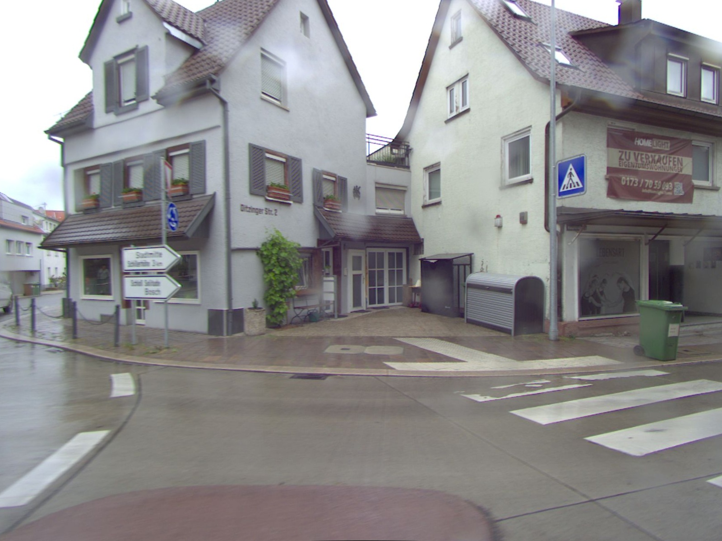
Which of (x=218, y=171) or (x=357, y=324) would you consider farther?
(x=357, y=324)

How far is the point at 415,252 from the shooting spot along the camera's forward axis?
16.8 m

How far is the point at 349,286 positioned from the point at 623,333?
316 inches

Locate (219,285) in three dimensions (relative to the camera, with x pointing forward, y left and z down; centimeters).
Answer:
(1038, 330, 32)

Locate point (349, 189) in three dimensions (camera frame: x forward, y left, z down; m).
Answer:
(15.07, 0.38, -2.63)

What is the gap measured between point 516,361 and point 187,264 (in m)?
7.90

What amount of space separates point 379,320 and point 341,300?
217cm

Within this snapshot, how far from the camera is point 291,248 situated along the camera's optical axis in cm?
1171

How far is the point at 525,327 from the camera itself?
10.6 meters

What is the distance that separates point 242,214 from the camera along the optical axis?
10.9 m

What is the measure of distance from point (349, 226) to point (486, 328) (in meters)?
5.41

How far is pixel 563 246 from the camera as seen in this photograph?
10322 millimetres

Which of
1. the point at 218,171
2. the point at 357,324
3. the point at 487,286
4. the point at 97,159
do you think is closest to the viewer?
the point at 218,171

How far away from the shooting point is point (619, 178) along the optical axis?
1117cm

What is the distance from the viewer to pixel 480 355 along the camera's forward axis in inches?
330

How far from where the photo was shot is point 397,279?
1743 centimetres

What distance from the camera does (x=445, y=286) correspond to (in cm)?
1343

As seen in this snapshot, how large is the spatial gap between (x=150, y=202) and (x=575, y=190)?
10.3 m

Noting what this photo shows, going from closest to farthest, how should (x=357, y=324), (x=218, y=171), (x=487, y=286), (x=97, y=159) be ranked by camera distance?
(x=218, y=171), (x=487, y=286), (x=357, y=324), (x=97, y=159)

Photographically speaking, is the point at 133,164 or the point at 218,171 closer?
the point at 218,171

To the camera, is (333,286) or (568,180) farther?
(333,286)

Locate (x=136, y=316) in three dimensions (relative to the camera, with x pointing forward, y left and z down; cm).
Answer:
(1272, 637, 125)

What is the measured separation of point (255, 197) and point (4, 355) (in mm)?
5967
